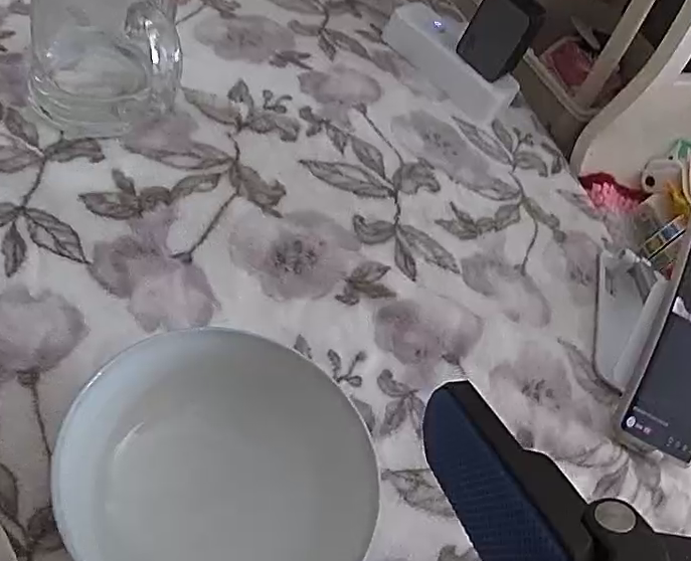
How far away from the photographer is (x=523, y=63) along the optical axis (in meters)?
0.563

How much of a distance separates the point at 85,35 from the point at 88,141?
0.225 ft

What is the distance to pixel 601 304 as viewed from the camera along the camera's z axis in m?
0.401

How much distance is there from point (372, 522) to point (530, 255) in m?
0.243

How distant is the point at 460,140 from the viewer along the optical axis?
1.457ft

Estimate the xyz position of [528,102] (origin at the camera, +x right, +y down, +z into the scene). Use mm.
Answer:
(172, -152, 526)

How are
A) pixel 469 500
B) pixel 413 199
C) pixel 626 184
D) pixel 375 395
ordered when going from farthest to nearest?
1. pixel 626 184
2. pixel 413 199
3. pixel 375 395
4. pixel 469 500

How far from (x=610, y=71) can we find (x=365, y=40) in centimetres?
22.4

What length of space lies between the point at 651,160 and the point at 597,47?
0.779ft

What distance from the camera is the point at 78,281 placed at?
10.60 inches

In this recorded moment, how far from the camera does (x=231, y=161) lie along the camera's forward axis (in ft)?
1.134

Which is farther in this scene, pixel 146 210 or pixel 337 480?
pixel 146 210

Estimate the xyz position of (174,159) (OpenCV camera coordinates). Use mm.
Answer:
(-94, -67, 330)

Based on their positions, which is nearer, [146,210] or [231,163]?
[146,210]

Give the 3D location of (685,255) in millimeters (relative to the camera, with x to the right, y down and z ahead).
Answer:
(211, -9, 337)

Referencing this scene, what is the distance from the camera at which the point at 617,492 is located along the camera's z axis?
32.4 cm

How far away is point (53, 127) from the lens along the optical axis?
1.024 ft

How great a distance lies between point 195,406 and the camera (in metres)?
0.231

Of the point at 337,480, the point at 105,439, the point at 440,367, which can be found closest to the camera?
the point at 105,439

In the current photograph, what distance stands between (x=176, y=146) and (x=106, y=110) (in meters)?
0.046

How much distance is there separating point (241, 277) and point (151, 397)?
0.323 ft

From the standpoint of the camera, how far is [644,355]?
1.106 ft

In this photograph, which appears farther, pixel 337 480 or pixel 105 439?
pixel 337 480
